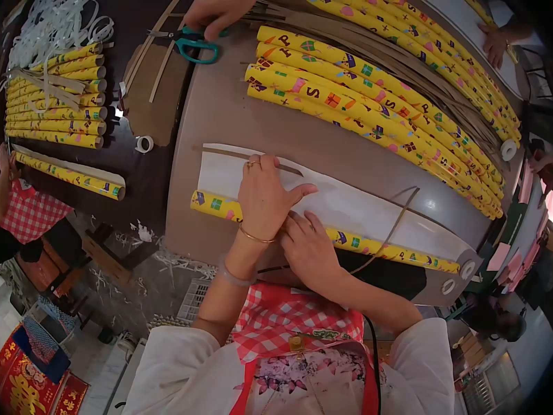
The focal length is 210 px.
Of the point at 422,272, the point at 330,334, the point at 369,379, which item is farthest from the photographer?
the point at 422,272

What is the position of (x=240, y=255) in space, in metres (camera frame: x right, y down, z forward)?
(-0.049, 0.066, 0.286)

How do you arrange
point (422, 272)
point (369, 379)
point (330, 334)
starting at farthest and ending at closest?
point (422, 272) → point (330, 334) → point (369, 379)

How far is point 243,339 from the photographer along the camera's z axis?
236mm

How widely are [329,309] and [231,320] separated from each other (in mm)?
196

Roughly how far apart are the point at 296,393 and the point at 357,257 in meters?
0.279

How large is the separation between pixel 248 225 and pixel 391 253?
0.305 m

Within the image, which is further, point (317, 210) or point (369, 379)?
point (317, 210)

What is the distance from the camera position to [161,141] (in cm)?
32.7

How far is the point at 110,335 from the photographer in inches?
77.27

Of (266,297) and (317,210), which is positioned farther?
(266,297)

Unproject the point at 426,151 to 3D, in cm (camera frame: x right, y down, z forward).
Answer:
(25.5, -9.4, 28.4)

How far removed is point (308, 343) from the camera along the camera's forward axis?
25.0 centimetres

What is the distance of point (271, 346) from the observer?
0.225 m

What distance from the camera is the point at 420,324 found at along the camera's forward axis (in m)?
0.243

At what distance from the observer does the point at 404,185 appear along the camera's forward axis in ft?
1.162

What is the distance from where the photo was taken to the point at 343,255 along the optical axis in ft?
1.240

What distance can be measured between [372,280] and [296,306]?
0.183m

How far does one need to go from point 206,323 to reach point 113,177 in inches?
13.41

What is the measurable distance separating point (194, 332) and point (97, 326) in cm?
317.5

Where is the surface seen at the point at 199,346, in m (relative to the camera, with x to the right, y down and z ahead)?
(-0.104, 0.194, 0.235)

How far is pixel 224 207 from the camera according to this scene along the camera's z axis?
34.9 cm
